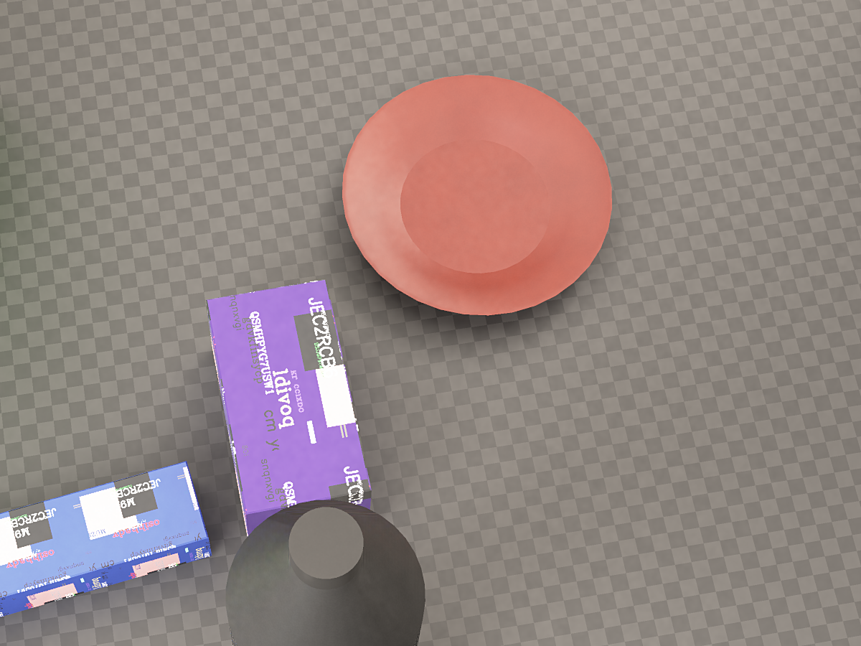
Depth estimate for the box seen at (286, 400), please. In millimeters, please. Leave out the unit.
1016
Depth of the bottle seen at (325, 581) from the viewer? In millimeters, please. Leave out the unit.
733
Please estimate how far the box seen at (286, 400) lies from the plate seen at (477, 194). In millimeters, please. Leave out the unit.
212
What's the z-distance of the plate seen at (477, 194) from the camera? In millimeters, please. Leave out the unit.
1151
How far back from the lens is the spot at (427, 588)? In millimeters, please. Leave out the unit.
1051
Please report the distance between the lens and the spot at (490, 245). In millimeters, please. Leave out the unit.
1137
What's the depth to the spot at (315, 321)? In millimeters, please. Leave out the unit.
1036
